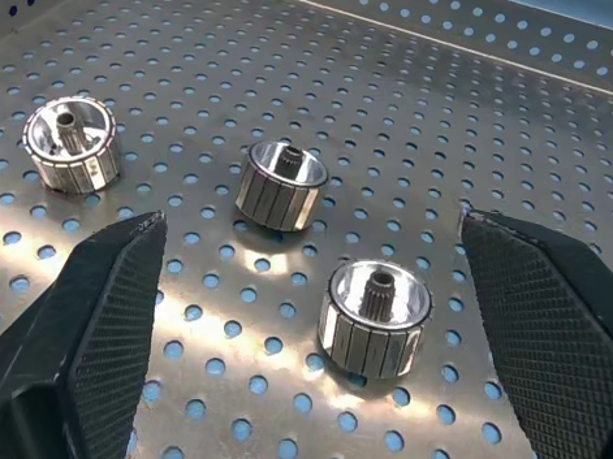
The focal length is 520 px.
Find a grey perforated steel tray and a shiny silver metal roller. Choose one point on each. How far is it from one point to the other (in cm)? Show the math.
Grey perforated steel tray: at (207, 63), depth ≈ 32.6 cm
Shiny silver metal roller: at (69, 141), depth ≈ 22.8 cm
Gap across the image ≈ 7.6 cm
Depth gap = 32.6 - 22.8 = 9.8 cm
Total distance = √(gap across the image² + depth gap²) = √(7.6² + 9.8²) = 12.4 cm
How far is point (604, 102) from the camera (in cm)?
36.0
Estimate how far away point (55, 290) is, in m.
0.071
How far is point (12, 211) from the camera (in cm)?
21.9
